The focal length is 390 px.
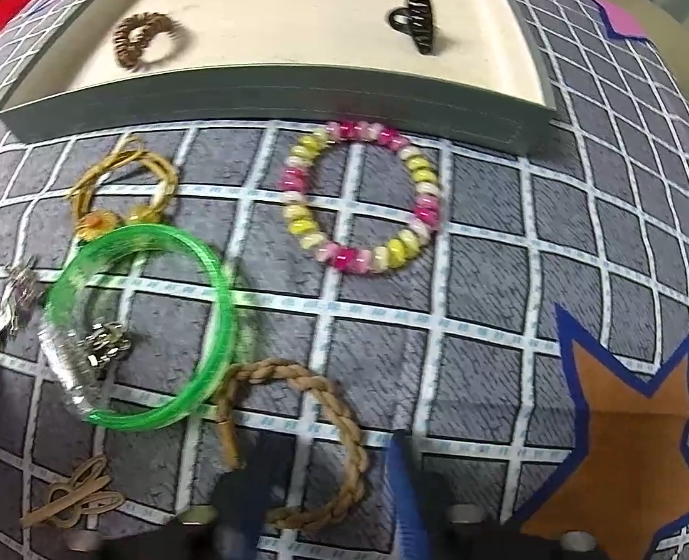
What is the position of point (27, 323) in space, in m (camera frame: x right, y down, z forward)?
(-0.132, 0.011, 0.121)

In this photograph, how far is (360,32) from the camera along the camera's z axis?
0.183 m

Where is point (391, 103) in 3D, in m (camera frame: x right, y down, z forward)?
(0.018, -0.067, 0.134)

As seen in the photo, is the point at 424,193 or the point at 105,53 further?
the point at 105,53

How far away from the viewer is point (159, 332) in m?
0.122

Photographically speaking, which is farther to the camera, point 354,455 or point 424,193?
point 424,193

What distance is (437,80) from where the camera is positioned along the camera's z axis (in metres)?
0.118

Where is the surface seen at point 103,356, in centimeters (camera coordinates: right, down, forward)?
(-8.4, 2.3, 11.3)

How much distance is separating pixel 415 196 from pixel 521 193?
4.9cm

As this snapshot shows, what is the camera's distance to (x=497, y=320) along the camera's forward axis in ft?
0.422

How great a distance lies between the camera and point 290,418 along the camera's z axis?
0.114 meters

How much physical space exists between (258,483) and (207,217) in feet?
0.318

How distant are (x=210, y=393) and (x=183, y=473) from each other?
0.096 feet

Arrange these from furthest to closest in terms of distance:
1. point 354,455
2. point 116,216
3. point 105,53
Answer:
1. point 105,53
2. point 116,216
3. point 354,455

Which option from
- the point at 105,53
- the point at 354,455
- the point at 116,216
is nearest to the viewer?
the point at 354,455

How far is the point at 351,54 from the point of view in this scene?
17.4 centimetres

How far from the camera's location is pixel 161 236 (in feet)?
0.414

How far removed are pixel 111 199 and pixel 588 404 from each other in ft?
0.683

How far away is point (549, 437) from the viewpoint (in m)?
0.114

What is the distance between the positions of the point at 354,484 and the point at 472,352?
0.058m

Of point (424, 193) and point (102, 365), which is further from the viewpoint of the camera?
point (424, 193)

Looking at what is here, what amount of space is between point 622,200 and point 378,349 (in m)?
0.151

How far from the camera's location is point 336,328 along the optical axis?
0.125 metres
